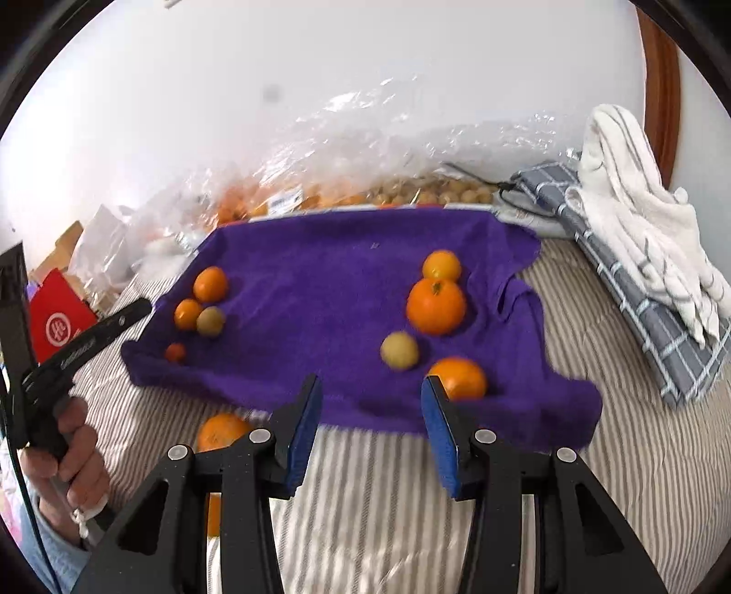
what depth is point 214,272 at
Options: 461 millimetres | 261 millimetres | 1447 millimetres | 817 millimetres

261 millimetres

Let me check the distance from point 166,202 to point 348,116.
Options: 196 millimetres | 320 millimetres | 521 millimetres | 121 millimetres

320 millimetres

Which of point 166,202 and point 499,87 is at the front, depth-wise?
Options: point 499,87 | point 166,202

point 499,87

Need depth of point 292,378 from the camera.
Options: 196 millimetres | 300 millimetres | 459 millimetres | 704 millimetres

196 millimetres

